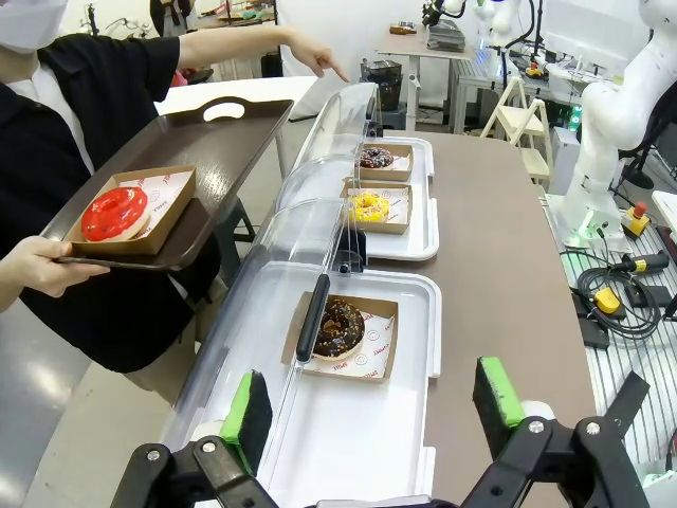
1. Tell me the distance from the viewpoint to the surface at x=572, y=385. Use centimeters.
about 46 cm
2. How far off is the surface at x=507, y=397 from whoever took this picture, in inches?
about 4 in
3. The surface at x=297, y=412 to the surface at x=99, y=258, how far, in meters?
about 0.30 m
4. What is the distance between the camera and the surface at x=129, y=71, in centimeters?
about 53 cm
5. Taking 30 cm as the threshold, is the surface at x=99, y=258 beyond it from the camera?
yes
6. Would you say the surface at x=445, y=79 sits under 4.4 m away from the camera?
yes
